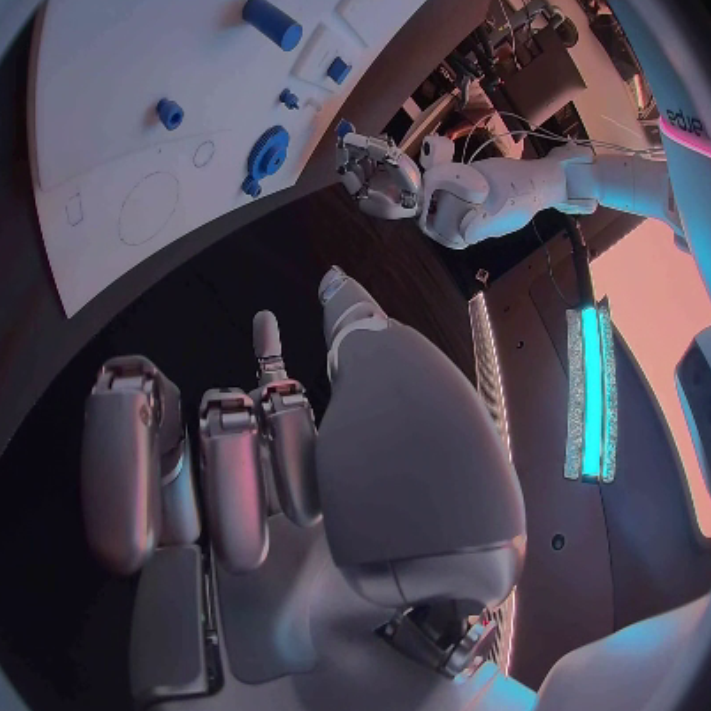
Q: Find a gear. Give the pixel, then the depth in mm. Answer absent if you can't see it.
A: 266,158, 231 millimeters
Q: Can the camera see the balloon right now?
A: No
